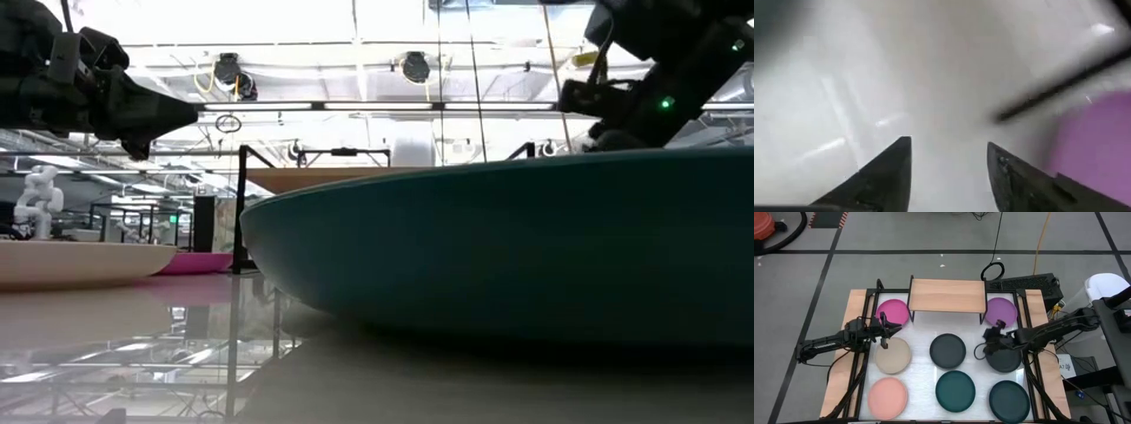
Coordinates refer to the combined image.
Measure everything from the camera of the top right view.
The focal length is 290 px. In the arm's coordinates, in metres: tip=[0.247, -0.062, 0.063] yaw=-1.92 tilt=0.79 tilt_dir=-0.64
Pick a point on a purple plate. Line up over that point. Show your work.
Purple plate: pixel (1115, 149)
Going straight down, the gripper lands at: (900, 172)
Gap right in the picture ≈ 0.186 m
Gap up in the picture ≈ 0.026 m
Picture right, in the arm's axes = (cos(yaw), sin(yaw)) = (cos(-1.92), sin(-1.92)) = (-0.342, -0.940)
Picture up, in the arm's axes = (-sin(yaw), cos(yaw)) = (0.940, -0.342)
Move = gap right × picture right + gap up × picture up = 0.186 × (-0.342, -0.940) + 0.026 × (0.940, -0.342) = (-0.039, -0.184) m
Target = tip + move = (0.247, -0.062) + (-0.039, -0.184) = (0.208, -0.246) m
Distance to move = √((-0.039)² + (-0.184)²) = 0.188 m
Lined up to begin with (within 0.02 m)? 0.188 ≥ 0.02, so no
